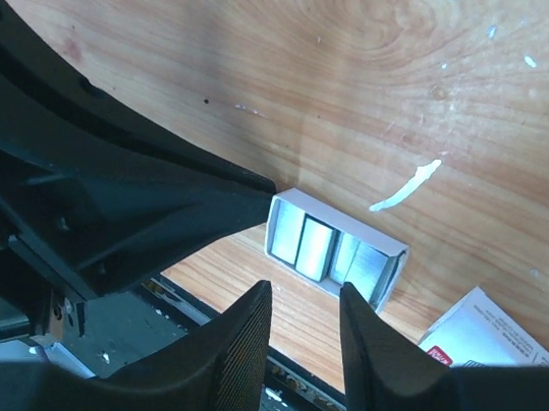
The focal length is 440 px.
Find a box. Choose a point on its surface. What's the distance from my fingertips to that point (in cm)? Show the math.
Where the fingertips would meet: pixel (304, 290), depth: about 14.9 cm
Box: pixel (321, 242), depth: about 17.3 cm
Ahead = object depth - fingertip depth = 17.3 - 14.9 = 2.4 cm
Right of the fingertips: about 0.6 cm
Down from the fingertips: about -1.6 cm
Total distance = sqrt(ahead^2 + right^2 + down^2) = sqrt(2.4^2 + 0.6^2 + (-1.6)^2) = 2.9 cm
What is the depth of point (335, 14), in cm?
15.1
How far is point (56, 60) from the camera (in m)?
0.135
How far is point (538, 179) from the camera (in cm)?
13.3
